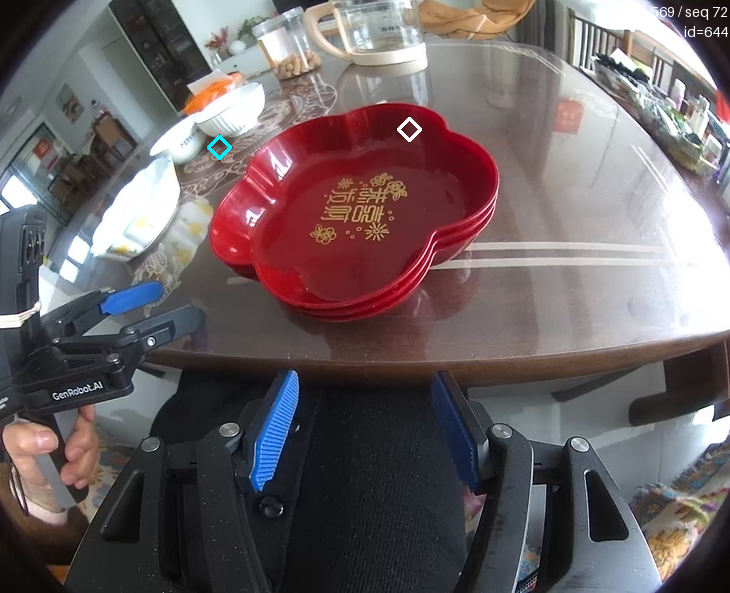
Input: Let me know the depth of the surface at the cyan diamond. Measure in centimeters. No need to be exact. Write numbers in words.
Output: thirty-five centimetres
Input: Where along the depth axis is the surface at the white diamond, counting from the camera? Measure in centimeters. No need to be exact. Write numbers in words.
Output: nineteen centimetres
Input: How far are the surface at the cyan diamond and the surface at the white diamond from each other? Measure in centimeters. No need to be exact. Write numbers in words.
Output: thirty-two centimetres
